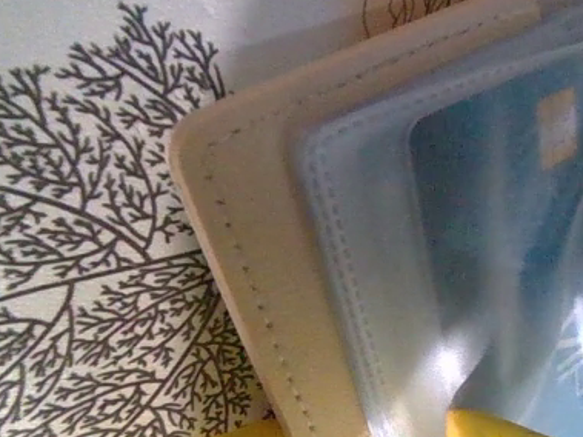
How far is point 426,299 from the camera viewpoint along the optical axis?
82 mm

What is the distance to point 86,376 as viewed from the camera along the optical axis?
0.077 metres

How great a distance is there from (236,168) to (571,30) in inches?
2.04

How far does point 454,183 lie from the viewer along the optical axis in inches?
3.08

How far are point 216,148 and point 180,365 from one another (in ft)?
0.103

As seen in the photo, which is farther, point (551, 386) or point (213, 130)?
point (551, 386)

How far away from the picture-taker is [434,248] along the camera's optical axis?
3.14 inches

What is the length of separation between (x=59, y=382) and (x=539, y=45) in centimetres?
7.6

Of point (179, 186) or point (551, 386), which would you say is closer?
point (179, 186)

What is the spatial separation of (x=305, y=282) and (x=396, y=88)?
2.6 cm

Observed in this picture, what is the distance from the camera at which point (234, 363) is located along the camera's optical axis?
0.281 feet

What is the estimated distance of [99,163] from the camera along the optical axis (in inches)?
2.77

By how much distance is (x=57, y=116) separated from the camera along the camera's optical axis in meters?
0.067

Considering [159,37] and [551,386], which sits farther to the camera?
[551,386]

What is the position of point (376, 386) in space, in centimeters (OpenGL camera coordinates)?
(1.2, -2.4, -8.3)

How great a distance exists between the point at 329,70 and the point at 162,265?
3.2cm

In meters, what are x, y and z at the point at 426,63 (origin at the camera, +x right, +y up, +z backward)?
(0.017, 0.019, -0.074)

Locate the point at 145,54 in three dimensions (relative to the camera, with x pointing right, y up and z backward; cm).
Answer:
(-1.6, 1.8, -6.9)

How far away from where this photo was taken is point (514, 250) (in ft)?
0.283

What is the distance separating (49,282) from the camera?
0.236ft
